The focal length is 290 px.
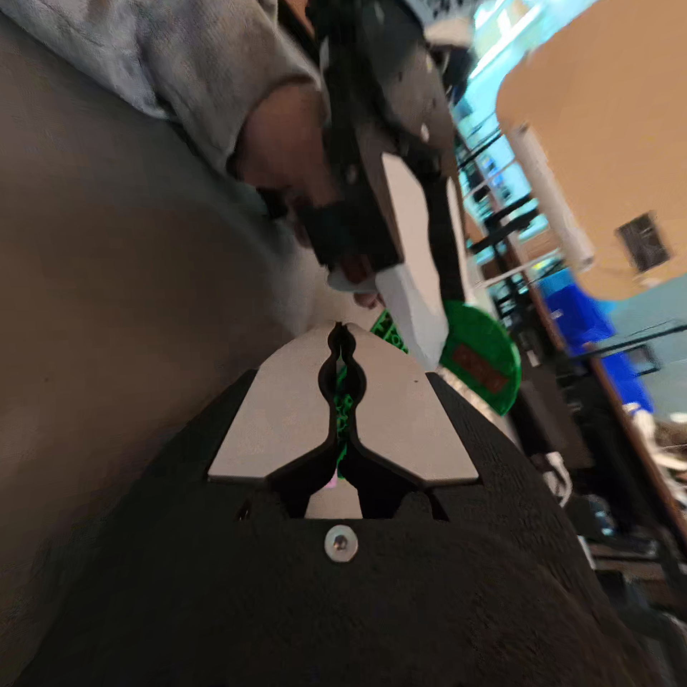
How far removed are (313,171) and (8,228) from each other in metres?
0.111

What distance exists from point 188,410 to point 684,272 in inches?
22.77

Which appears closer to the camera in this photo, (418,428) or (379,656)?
(379,656)

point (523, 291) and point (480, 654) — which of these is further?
point (523, 291)

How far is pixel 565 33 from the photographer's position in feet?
1.129

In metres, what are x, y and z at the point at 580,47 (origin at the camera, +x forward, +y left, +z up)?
(0.344, -0.283, 0.353)

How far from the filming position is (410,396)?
8.6 centimetres

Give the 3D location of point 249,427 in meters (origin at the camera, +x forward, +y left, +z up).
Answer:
(0.076, 0.025, -0.022)

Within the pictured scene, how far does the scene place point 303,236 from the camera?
0.561ft

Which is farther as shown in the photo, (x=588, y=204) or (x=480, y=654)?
(x=588, y=204)

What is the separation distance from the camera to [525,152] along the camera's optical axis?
0.370 metres

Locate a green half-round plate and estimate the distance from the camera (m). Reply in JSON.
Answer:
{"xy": [479, 356], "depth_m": 0.124}

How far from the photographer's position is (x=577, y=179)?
377 mm

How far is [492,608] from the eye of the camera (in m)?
0.043

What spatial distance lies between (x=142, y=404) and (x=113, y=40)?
164 mm

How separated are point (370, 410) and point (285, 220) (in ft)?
0.532

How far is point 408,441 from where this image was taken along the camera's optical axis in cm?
7.3

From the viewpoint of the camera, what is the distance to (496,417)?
38.9cm
